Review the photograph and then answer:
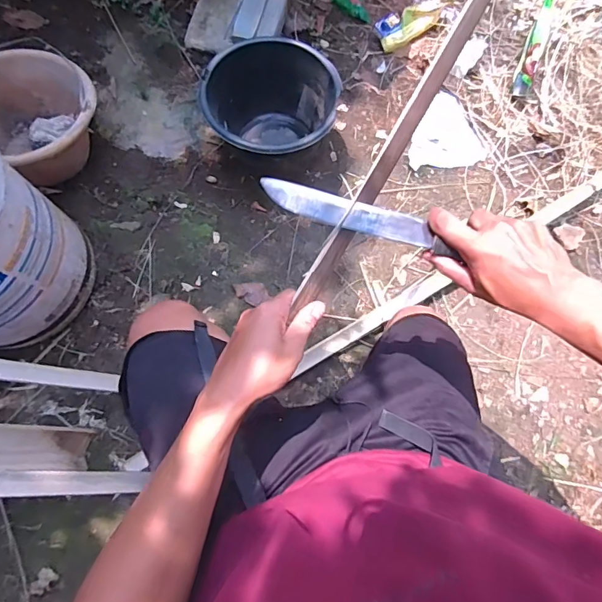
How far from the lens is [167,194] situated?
3.326 feet

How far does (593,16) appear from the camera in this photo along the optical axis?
3.464ft

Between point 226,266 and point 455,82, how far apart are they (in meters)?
0.742

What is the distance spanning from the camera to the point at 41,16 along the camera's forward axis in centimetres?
110.8

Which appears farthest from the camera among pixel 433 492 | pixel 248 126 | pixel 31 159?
pixel 248 126

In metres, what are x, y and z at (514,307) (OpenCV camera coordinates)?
(0.200, 0.005, 0.414)

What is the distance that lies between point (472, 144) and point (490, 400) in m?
0.612

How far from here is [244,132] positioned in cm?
111.0

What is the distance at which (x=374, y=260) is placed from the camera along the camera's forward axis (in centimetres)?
100.5

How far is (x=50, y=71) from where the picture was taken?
95.9 centimetres

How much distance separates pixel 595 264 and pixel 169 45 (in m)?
1.145

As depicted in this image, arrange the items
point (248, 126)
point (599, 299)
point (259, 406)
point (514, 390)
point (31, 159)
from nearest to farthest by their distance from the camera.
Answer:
point (599, 299) < point (259, 406) < point (31, 159) < point (514, 390) < point (248, 126)

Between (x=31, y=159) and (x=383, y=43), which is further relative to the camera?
(x=383, y=43)

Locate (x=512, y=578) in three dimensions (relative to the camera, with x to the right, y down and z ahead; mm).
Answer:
(109, 142, 241)

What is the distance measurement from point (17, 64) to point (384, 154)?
853mm

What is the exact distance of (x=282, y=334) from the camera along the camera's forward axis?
1.473 ft

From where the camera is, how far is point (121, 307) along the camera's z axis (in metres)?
0.937

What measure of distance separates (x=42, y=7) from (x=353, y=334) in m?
1.082

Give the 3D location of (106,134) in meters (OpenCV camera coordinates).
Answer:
(-0.430, -0.376, 1.039)

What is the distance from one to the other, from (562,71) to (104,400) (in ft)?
4.246

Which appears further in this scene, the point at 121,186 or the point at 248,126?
the point at 248,126

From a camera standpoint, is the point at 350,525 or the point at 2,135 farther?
the point at 2,135

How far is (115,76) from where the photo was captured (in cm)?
106.5
